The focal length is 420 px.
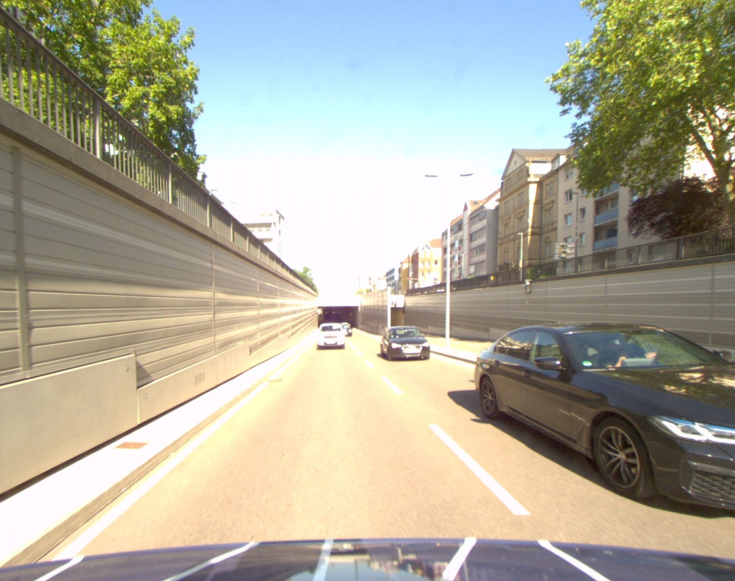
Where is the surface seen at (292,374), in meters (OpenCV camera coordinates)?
(-2.70, 2.96, 14.22)

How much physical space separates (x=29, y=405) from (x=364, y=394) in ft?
23.8

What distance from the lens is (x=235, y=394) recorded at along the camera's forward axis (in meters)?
9.39

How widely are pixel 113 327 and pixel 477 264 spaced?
8000 cm

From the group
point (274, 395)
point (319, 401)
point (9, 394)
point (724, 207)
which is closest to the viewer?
point (9, 394)

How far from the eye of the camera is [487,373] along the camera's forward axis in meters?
6.71

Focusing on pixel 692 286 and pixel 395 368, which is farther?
pixel 692 286

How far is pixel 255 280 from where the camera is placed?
1482 cm

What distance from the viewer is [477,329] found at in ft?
137

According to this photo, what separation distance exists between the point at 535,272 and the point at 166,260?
28610mm

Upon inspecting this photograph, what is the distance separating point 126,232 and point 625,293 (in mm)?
22351

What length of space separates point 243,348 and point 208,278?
384 cm

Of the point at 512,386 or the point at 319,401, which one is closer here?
the point at 512,386

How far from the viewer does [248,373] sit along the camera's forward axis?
13.0m

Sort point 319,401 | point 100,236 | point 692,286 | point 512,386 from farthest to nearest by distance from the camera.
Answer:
point 692,286
point 319,401
point 512,386
point 100,236

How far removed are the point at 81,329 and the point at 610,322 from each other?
78.0 feet

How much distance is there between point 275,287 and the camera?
66.0ft

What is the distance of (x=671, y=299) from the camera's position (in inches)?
737

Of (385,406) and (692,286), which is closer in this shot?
(385,406)

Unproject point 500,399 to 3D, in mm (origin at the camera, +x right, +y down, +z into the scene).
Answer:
(1874, 1590, 6084)

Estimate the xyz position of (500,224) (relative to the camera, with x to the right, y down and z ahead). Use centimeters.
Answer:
(2235, -1105, 7652)

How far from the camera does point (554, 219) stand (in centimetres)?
5787

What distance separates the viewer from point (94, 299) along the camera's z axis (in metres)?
4.63
